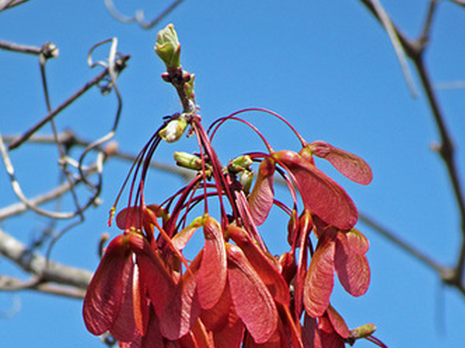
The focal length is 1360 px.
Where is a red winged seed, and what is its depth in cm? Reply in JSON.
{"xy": [251, 296], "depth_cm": 26.6}
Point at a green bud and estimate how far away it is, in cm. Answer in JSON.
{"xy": [168, 46], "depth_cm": 29.2}
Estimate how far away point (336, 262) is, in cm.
28.4
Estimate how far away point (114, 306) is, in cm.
27.5
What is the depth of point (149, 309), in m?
0.275
